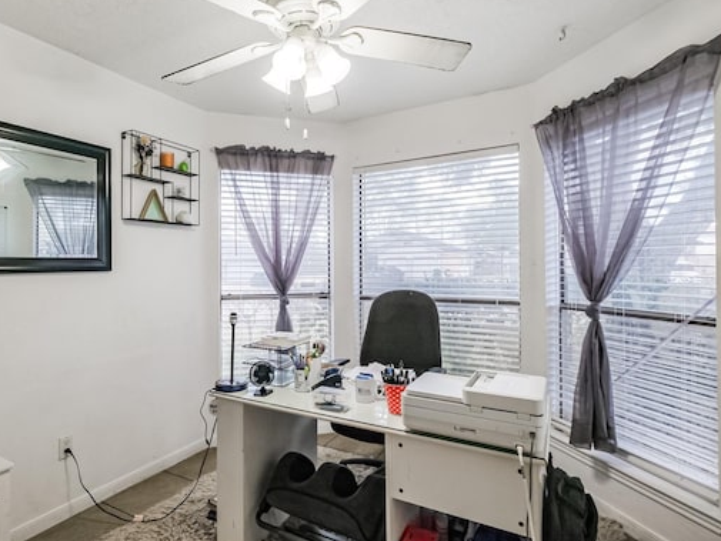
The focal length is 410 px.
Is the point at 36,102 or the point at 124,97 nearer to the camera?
the point at 36,102

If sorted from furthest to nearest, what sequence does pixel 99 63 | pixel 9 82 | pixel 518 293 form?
pixel 518 293, pixel 99 63, pixel 9 82

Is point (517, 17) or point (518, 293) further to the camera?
point (518, 293)

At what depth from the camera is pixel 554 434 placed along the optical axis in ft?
8.50

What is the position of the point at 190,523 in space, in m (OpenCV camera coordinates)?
(-0.88, 1.30, 2.09)

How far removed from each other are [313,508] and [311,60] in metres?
1.82

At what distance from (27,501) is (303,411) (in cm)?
151

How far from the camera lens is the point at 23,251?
188cm

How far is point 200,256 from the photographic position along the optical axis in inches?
116

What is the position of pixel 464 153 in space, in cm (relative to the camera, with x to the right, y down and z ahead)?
(71, -82, 294)

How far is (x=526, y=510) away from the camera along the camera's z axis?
1445mm

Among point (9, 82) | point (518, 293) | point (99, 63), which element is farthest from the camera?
point (518, 293)

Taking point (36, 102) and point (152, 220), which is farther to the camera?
point (152, 220)

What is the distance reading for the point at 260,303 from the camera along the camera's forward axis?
314cm

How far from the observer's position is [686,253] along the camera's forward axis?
194 cm

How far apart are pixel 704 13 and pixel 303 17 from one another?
1.67 metres

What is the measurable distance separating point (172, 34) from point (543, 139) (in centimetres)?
214

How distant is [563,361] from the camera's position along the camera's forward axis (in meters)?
2.59

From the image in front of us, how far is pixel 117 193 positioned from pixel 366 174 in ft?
5.89

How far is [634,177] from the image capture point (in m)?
2.08

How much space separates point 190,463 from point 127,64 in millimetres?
2564

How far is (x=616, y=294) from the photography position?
2215mm

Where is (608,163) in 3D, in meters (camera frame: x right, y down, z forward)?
(1.21, -0.53, 2.14)
